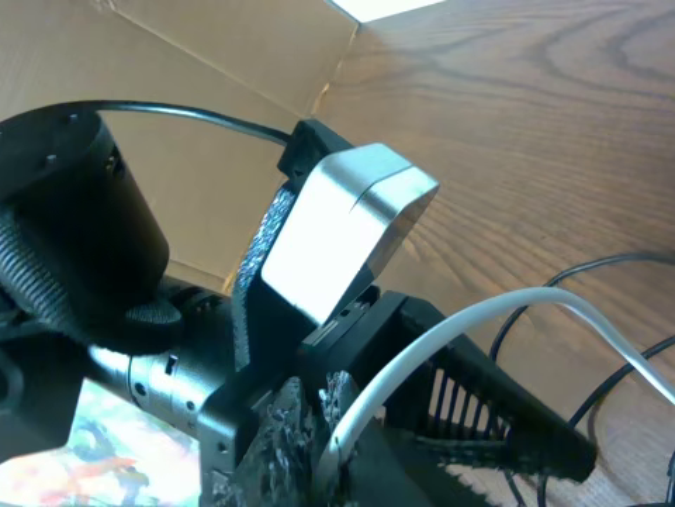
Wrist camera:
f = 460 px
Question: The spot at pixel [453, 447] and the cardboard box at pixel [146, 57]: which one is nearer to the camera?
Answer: The spot at pixel [453, 447] is closer.

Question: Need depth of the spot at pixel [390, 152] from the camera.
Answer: Roughly 13.4 cm from the viewpoint.

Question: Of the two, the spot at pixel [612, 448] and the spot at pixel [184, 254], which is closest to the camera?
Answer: Should be the spot at pixel [612, 448].

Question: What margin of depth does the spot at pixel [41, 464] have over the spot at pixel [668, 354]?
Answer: Depth difference is 66.8 cm.

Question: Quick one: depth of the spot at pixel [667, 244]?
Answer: The depth is 32.3 cm.

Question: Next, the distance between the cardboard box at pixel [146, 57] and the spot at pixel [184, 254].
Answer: Looks like 37.7 cm.

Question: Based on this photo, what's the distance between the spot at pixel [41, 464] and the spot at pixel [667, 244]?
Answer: Approximately 118.8 cm.

